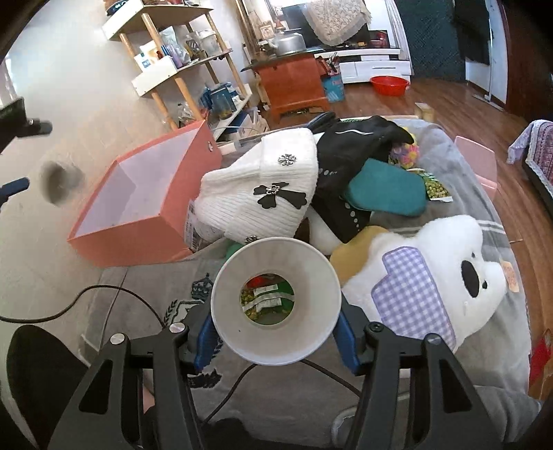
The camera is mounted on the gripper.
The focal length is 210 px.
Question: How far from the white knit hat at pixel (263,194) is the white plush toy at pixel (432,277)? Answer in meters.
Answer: 0.192

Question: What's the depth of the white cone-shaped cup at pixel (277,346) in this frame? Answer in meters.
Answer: 0.092

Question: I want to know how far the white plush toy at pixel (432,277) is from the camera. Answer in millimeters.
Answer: 140

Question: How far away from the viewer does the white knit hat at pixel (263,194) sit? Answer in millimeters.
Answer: 232

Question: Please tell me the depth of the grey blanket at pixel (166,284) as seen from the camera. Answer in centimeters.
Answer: 33.1

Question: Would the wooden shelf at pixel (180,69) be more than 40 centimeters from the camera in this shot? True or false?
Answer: true

